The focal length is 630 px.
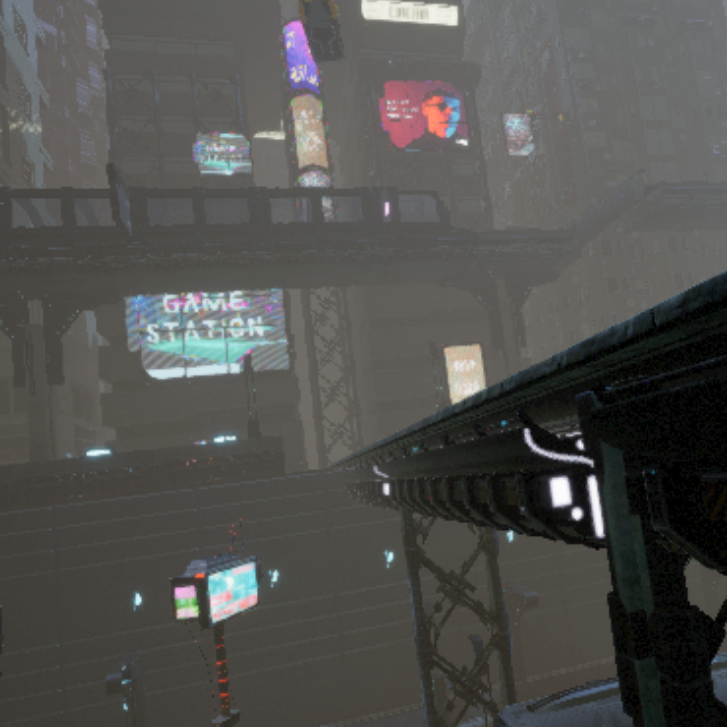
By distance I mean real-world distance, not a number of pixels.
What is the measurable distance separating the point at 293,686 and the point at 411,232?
79.7 feet

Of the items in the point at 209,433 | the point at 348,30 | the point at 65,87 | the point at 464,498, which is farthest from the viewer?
the point at 65,87

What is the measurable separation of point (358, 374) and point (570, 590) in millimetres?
27347

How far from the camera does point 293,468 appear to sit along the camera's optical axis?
4245 cm

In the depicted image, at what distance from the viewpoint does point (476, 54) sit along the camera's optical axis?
7372cm

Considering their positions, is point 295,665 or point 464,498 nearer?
point 464,498

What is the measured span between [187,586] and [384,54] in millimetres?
44839

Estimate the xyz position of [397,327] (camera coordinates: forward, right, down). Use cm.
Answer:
(4520, 274, -251)

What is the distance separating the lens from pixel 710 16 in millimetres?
55035

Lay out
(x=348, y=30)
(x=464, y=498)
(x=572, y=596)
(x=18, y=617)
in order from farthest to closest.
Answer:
(x=348, y=30), (x=572, y=596), (x=18, y=617), (x=464, y=498)

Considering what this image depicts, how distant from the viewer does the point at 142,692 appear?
29.0m

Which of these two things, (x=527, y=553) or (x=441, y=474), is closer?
(x=441, y=474)

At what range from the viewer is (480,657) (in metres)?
19.4

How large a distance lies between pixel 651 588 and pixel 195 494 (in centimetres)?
2807

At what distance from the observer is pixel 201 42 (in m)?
49.0

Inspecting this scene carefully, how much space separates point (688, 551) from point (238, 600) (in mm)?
16669

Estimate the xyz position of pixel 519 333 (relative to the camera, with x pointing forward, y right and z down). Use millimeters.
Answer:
(38893, 10057, -1883)

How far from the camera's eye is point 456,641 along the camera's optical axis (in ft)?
102

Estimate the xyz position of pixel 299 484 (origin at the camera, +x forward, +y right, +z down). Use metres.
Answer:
(31.85, -2.95, 6.08)

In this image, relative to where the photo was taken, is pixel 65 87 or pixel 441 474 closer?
pixel 441 474

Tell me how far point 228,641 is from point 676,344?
98.3 feet

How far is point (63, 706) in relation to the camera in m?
29.2

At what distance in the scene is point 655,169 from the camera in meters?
49.6
